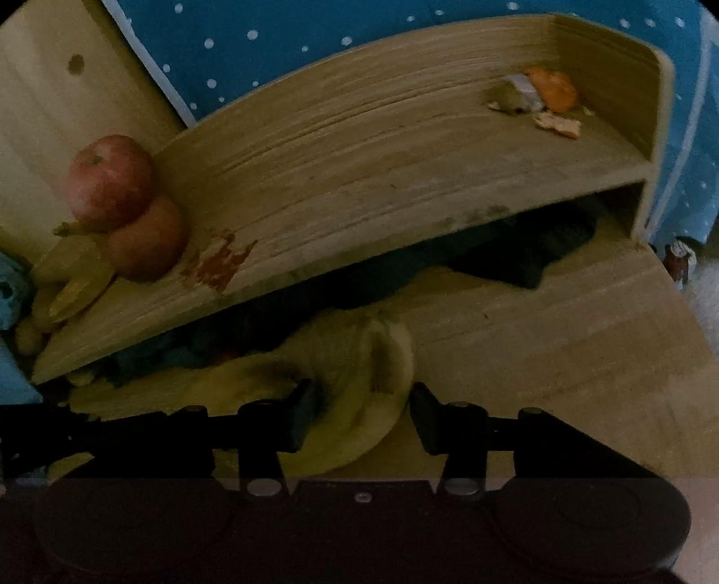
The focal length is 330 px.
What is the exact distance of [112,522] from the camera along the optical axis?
0.118 feet

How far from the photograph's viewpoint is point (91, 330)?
23.9cm

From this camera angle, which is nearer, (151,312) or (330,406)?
(330,406)

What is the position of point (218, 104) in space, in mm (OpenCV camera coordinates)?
(-106, -150, 196)

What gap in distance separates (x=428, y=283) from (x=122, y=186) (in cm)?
21.4

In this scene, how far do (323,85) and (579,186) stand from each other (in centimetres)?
17.3

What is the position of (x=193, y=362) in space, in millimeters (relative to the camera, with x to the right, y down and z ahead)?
(-138, 43, 248)

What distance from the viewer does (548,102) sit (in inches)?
6.66

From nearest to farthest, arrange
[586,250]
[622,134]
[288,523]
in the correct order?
[288,523]
[622,134]
[586,250]

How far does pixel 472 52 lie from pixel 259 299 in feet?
0.740

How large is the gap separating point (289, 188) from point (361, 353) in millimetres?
137

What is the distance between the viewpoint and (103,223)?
0.168m

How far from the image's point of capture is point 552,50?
0.161 meters

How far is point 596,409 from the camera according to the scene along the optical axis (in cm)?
14.3

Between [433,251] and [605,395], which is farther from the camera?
[433,251]

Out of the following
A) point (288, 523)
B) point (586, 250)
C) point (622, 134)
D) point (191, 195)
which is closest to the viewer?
point (288, 523)

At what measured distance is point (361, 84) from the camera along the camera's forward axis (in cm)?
19.1

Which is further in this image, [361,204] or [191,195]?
[191,195]

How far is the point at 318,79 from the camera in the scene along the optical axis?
185 mm

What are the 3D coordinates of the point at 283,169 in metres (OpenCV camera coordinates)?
(-0.060, -0.105, 0.232)

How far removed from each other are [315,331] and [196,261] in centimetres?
10.0

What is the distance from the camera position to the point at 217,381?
0.166 metres

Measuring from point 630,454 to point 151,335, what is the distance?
31.4cm
